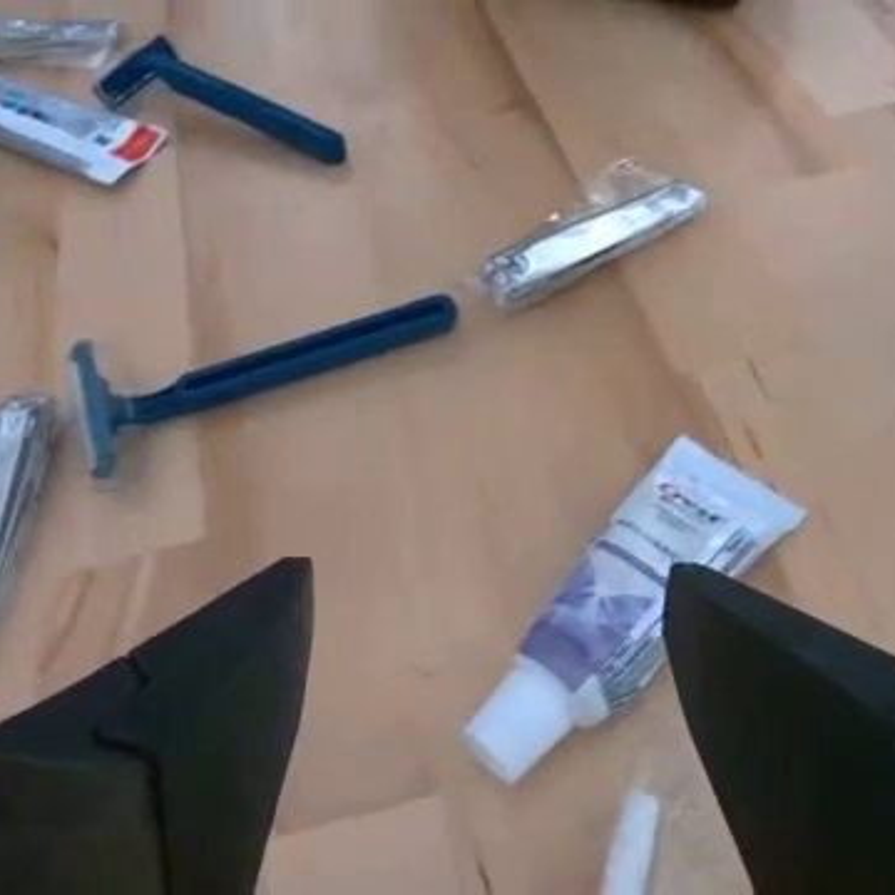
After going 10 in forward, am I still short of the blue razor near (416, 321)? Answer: nope
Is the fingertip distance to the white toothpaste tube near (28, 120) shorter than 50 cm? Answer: yep
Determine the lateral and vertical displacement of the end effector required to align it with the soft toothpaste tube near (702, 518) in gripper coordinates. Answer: 5.6 cm right, 2.8 cm down
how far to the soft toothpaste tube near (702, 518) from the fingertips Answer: roughly 10.2 cm
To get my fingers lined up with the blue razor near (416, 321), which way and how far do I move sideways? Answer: 1.4 cm left
